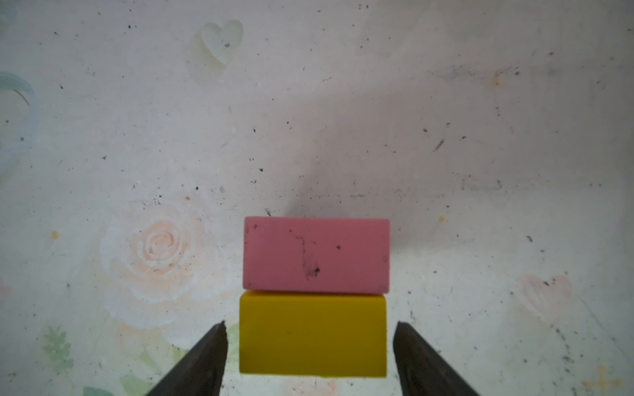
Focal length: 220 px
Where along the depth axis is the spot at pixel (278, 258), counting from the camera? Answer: around 9.1 centimeters
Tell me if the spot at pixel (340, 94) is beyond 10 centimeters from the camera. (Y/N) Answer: Y
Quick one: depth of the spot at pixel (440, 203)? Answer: around 16.1 centimeters
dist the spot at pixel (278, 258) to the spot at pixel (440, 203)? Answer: around 13.1 centimeters
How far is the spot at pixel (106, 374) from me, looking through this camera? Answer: around 17.0 centimeters
